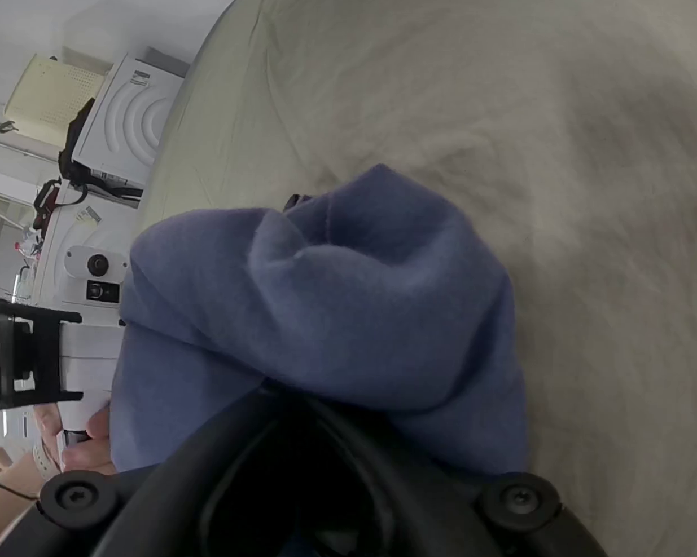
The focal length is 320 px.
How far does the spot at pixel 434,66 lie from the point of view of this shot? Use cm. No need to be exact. About 9cm
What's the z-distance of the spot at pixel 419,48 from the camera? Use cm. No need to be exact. About 10cm
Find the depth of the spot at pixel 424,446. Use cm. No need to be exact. About 7cm
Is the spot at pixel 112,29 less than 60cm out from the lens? No
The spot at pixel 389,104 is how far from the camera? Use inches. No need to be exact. About 4in
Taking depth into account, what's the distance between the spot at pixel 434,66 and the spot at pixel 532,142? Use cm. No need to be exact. About 5cm
